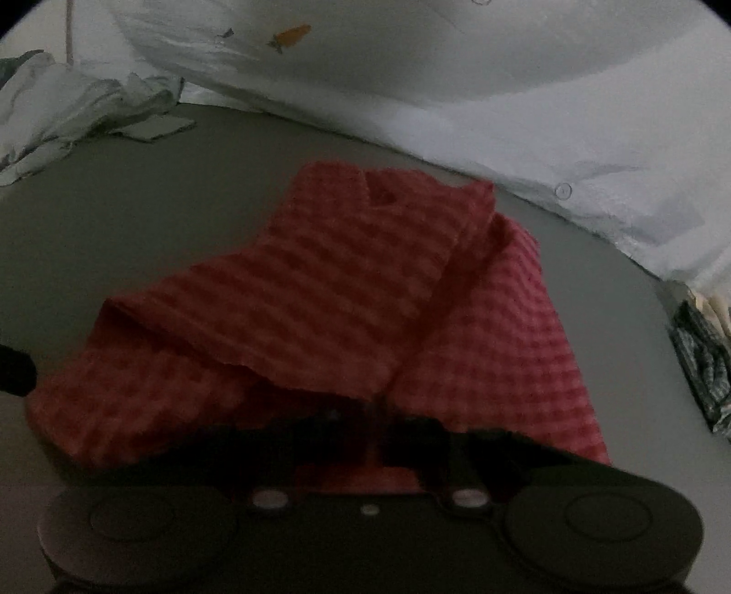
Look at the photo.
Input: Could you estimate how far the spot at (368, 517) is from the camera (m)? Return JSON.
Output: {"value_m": 0.05}
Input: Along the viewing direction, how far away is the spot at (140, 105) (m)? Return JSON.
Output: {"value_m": 0.38}
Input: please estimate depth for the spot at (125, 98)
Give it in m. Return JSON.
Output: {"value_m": 0.36}
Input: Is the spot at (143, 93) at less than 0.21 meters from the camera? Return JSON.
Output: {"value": false}
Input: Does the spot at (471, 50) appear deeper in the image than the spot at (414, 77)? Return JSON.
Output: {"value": false}
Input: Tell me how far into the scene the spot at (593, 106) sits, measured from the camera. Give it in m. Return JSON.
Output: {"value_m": 0.32}
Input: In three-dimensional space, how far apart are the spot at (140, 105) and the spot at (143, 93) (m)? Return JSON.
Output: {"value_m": 0.04}
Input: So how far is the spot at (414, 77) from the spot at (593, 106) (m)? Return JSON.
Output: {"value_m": 0.25}
